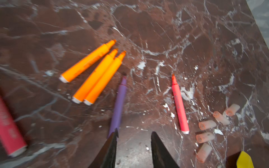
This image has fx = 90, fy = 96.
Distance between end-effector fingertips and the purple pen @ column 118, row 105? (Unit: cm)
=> About 8.3 cm
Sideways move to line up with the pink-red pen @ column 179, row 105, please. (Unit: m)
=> 0.102 m to the right
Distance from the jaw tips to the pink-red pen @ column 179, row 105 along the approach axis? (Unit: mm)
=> About 101 mm
